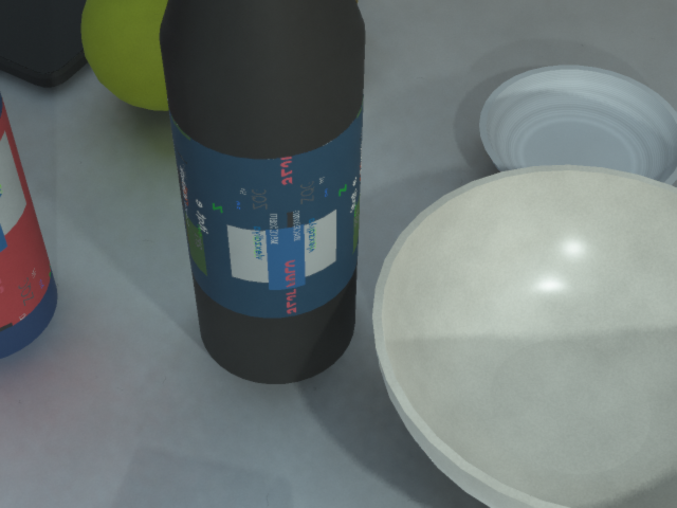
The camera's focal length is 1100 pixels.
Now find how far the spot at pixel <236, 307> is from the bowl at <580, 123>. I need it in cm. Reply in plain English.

Straight-line distance, the bowl at <580, 123> to the spot at pixel <236, 307>: 20.2 centimetres.

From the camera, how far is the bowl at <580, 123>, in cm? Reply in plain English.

The distance between the lens and the bowl at <580, 123> is 49.5 centimetres.

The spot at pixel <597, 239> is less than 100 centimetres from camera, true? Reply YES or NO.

YES

